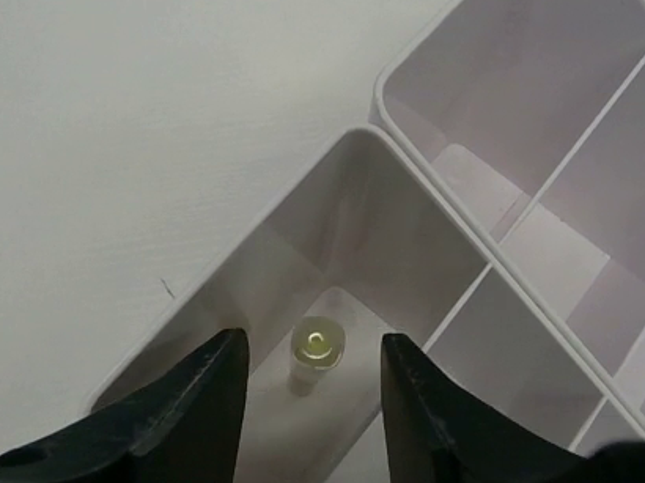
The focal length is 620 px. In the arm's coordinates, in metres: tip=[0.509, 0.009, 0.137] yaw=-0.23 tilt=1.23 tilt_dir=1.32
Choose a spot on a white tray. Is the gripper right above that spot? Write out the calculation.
White tray: pixel (543, 104)
Where the gripper would land: (302, 407)
Error right in the picture ~ 0.089 m
Error up in the picture ~ 0.108 m
Picture right, in the arm's axes = (cos(yaw), sin(yaw)) = (cos(-0.23), sin(-0.23)) = (0.974, -0.228)
Picture up, in the arm's axes = (-sin(yaw), cos(yaw)) = (0.228, 0.974)
Move = error right * picture right + error up * picture up = 0.089 * (0.974, -0.228) + 0.108 * (0.228, 0.974) = (0.111, 0.085) m
Target = tip + move = (0.509, 0.009) + (0.111, 0.085) = (0.620, 0.094) m
Length of the move = sqrt(0.111**2 + 0.085**2) = 0.140 m
Lined up (within 0.02 m)? 0.140 >= 0.02, so no
